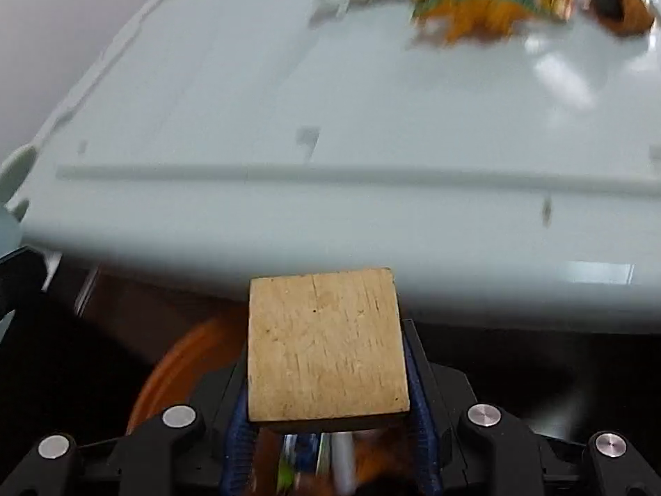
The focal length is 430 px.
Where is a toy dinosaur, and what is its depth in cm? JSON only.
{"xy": [476, 7], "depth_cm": 27.5}
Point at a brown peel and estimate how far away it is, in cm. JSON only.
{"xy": [618, 3], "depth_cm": 24.7}
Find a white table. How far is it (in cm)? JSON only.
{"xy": [399, 139], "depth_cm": 25.3}
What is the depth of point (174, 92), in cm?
34.9
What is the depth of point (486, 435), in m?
0.069
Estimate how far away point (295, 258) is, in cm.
22.0
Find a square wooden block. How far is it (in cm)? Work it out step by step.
Pixel: (325, 348)
Edge pixels: (247, 358), (402, 345)
Apparent span = √((402 - 247)² + (358 - 345)²) = 156 px
True span ≈ 3.5 cm
Depth = focal length × true span / apparent span = 430 × 3.5 / 156 = 9.6 cm
